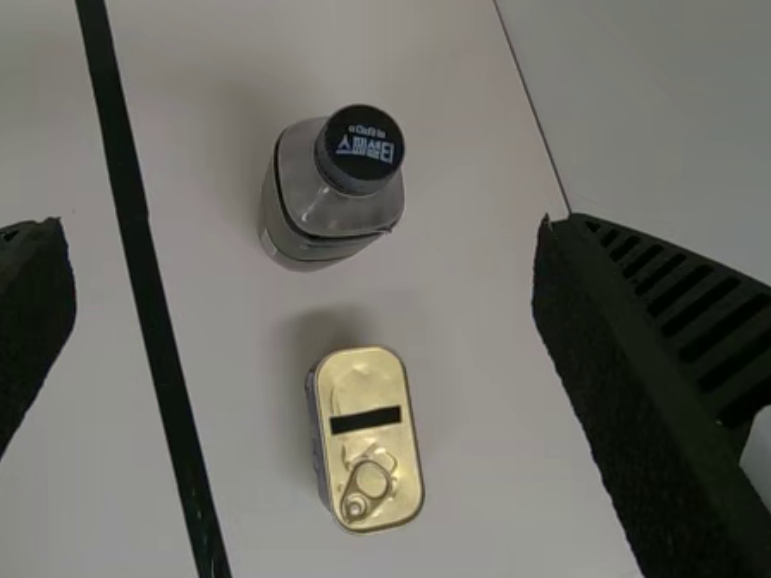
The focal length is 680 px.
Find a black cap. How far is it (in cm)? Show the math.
Pixel: (360, 141)
Opposite edges: (327, 181), (389, 119)
Span in pixels = √((389 - 327)² + (181 - 119)²) = 88 px
True span ≈ 4.1 cm
Depth = focal length × true span / span in pixels = 680 × 4.1 / 88 = 31.7 cm
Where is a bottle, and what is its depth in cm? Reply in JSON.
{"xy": [334, 188], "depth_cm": 31.7}
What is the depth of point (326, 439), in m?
0.383
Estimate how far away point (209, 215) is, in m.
0.450
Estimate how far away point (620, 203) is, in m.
0.475
